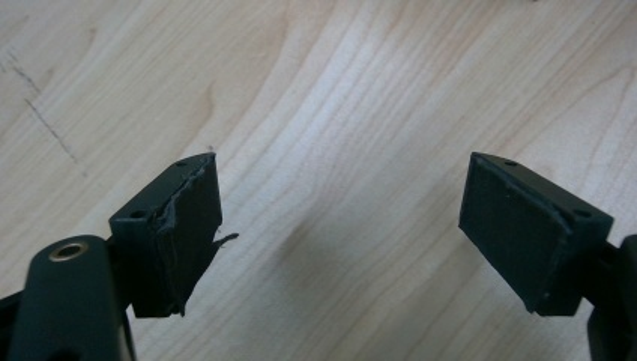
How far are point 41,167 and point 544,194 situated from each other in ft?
0.672

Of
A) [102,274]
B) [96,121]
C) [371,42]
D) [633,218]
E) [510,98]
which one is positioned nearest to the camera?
[102,274]

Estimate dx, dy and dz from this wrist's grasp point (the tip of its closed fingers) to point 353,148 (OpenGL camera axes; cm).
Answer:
(0.4, 1.9, -1.4)

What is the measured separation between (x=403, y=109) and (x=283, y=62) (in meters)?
0.059

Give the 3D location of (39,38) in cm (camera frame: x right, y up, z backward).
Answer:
(-16.7, 8.6, -19.5)

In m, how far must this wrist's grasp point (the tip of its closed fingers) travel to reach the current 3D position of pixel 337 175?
0.015

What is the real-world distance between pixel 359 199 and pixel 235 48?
9.7 cm

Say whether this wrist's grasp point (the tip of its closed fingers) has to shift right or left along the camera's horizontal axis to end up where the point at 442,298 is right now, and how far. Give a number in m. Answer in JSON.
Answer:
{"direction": "right", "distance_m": 0.029}

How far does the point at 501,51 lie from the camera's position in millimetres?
126

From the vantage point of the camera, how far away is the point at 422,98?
0.127 metres

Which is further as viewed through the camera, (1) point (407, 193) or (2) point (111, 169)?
(2) point (111, 169)

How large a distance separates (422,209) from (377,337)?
4.5 centimetres

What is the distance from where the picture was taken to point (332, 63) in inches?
5.57

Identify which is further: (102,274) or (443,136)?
(443,136)

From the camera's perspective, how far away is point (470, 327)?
0.098 meters

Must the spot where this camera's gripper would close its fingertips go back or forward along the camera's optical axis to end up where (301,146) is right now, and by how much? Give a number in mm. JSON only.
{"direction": "forward", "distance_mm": 19}

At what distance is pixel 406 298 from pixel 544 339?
0.040 m

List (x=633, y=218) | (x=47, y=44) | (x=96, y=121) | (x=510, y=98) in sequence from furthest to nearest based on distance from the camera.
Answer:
(x=47, y=44)
(x=96, y=121)
(x=510, y=98)
(x=633, y=218)

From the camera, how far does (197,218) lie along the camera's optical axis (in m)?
0.079

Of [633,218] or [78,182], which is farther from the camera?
[78,182]

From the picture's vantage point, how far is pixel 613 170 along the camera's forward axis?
4.08 inches

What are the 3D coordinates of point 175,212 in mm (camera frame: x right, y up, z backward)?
(-31, -7, -70)

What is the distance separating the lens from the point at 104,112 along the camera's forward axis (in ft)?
0.533

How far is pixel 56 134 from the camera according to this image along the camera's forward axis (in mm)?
165

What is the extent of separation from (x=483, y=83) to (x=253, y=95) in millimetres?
94

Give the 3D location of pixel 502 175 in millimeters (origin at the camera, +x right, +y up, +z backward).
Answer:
(42, 1, -74)

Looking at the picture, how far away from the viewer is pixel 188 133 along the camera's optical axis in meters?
0.146
